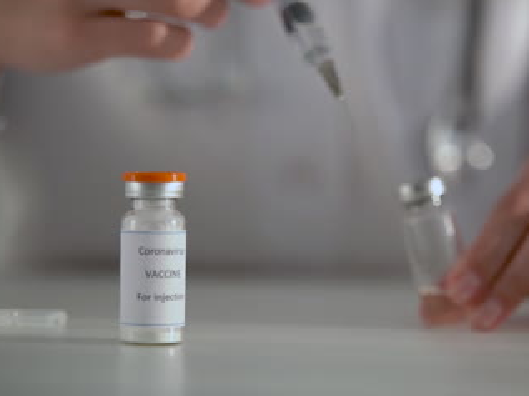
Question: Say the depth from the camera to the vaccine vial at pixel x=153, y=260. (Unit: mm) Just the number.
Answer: 335

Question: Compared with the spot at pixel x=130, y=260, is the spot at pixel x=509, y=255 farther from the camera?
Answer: yes

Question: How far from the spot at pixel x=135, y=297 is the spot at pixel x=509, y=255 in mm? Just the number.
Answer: 137

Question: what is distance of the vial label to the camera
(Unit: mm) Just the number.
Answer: 334

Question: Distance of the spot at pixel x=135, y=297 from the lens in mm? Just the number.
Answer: 334

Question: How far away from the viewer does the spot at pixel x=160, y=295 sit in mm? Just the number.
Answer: 334

